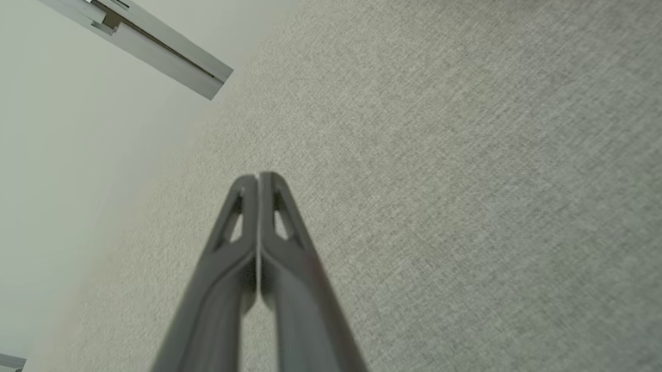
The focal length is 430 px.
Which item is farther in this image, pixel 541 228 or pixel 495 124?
pixel 495 124

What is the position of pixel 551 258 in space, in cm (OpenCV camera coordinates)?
(7.1, 2.3, 15.7)

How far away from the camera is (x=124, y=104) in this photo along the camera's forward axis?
72.3 centimetres

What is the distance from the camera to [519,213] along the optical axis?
16.9cm

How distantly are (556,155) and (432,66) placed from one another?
0.256 feet

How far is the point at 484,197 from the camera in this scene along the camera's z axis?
17.9 centimetres

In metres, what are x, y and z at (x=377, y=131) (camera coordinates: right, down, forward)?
(0.024, -0.028, 0.229)

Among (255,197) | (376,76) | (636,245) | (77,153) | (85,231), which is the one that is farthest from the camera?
(85,231)

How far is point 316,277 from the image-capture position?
0.245ft

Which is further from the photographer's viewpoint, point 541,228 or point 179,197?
point 179,197

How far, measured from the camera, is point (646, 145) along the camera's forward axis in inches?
5.97

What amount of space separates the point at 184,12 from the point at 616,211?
2.209 ft

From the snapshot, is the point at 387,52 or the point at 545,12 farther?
the point at 387,52

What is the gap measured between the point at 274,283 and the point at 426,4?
21.4 centimetres

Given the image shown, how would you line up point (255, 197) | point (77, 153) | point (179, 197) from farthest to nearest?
point (77, 153), point (179, 197), point (255, 197)

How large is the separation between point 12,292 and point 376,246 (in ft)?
3.567

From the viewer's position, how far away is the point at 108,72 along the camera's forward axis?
26.74 inches

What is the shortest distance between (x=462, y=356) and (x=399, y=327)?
0.085ft

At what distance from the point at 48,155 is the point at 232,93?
1.853 ft

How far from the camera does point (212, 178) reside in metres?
0.335

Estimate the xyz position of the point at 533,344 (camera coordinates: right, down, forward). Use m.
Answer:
(0.063, 0.050, 0.153)

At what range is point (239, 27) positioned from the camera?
707 millimetres

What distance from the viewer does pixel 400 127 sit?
219 mm
